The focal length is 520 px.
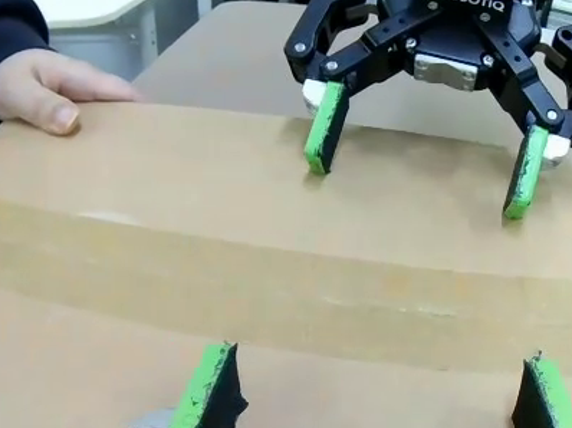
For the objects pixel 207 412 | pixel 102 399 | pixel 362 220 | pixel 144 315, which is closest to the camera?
pixel 207 412

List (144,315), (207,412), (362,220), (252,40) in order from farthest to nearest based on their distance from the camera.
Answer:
(252,40)
(362,220)
(144,315)
(207,412)

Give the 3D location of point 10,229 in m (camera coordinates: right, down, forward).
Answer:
(-0.128, 0.006, 0.219)

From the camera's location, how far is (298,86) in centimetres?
53.6

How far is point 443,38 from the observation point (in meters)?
0.232

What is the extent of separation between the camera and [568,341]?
0.164m

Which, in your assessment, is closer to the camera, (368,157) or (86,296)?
(86,296)

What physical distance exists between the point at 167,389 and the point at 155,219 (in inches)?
3.37

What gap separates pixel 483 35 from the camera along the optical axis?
0.222m

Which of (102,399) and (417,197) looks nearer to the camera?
(102,399)

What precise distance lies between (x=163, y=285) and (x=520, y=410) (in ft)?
0.437

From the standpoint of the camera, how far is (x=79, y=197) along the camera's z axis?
0.772 ft

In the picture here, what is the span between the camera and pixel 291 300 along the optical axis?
188mm

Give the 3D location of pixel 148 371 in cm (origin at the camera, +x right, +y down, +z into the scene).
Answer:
(-4.6, 5.2, 16.5)

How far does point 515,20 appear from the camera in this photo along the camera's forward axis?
8.90 inches

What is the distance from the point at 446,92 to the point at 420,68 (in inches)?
12.55

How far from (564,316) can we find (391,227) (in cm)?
8.0

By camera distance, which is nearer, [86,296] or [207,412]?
[207,412]

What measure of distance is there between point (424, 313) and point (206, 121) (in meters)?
0.165

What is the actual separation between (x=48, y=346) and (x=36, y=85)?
0.187m

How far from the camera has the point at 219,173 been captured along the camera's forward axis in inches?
9.72

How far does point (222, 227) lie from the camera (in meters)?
0.218

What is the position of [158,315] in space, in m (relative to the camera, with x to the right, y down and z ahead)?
(-0.047, 0.036, 0.183)
